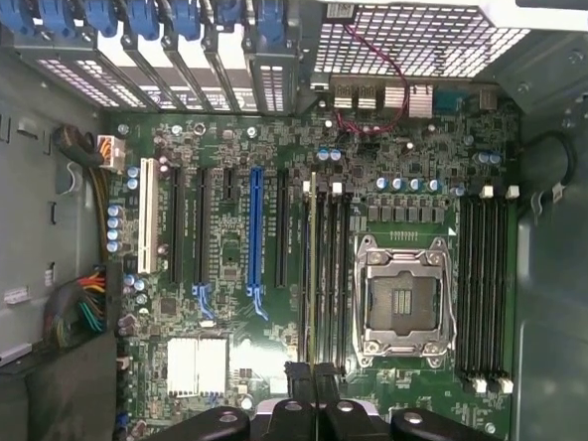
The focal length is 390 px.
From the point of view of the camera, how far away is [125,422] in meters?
0.297

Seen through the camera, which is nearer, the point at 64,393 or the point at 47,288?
the point at 64,393

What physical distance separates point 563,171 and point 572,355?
120mm

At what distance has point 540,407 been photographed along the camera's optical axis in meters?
0.274

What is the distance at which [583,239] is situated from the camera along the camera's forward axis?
0.242 m

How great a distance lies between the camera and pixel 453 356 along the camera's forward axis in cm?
30.5

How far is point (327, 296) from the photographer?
30.3cm

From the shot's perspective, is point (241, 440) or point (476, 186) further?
point (476, 186)

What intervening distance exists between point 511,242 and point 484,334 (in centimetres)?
7.5

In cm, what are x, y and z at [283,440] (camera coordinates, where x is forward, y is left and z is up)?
(8.2, 0.2, -4.7)

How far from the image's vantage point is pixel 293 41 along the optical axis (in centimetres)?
19.8

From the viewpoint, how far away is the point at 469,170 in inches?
12.18

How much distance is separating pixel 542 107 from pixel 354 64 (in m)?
0.123

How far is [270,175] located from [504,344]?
0.227 m

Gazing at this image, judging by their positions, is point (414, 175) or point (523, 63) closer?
point (523, 63)

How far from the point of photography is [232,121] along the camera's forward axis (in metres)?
0.307

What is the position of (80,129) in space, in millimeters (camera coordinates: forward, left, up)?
(274, 150, 64)
